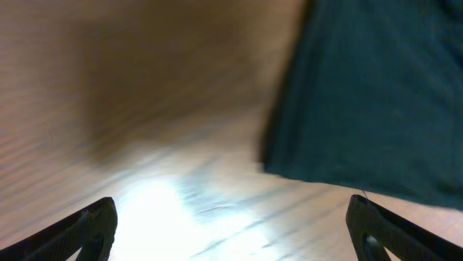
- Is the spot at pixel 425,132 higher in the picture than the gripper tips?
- yes
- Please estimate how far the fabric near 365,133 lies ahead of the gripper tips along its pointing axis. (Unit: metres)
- 0.084 metres
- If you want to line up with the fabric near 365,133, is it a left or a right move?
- right
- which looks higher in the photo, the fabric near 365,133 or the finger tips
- the fabric near 365,133
